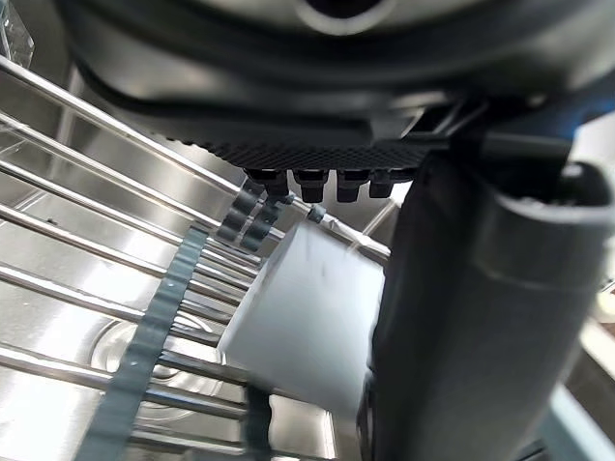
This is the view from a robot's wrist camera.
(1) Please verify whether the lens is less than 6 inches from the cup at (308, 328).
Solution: yes
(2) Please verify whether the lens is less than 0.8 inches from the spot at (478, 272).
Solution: no
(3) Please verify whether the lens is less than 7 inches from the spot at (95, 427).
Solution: yes
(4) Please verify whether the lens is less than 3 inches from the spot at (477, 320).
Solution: yes
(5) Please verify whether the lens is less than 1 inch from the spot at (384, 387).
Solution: no
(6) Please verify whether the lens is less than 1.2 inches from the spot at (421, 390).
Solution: no
